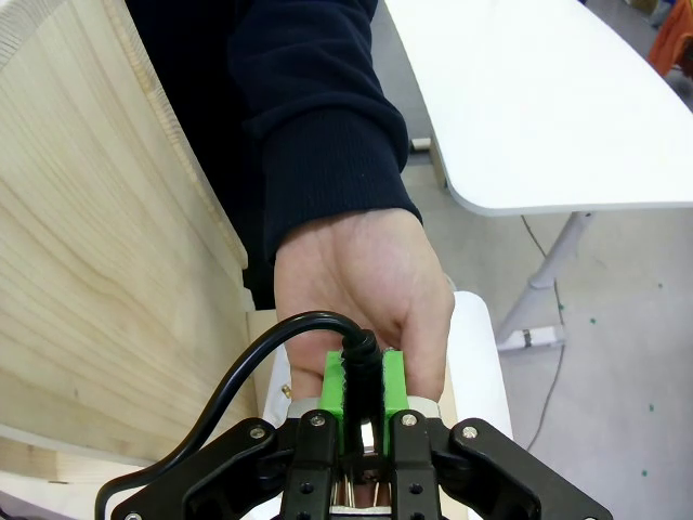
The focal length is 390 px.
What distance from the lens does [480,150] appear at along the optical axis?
48.7 cm

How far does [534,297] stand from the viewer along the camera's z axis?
0.881 metres

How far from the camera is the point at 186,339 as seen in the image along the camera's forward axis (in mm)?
201

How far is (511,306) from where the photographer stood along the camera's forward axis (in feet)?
4.313

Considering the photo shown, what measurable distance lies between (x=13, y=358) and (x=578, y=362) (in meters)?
1.448

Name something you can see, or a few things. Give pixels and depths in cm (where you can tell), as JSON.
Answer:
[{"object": "white table", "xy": [543, 98], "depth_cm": 55.2}, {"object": "cord", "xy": [233, 380]}]

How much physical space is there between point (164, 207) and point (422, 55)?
600 mm

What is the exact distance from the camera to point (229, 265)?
0.314 m

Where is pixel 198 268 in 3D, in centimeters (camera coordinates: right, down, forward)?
(-9.6, -0.1, 24.2)

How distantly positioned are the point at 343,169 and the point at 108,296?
117 mm

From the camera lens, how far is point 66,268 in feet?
0.353

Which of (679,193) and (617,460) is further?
(617,460)

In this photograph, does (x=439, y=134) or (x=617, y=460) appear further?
(x=617, y=460)

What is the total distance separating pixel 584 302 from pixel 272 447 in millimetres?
1494

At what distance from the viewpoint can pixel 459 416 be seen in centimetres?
26.7

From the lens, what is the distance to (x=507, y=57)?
62.1cm

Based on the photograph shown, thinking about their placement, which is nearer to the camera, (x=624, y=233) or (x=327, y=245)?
(x=327, y=245)

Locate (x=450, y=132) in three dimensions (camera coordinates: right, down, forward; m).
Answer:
(0.144, -0.189, 0.509)
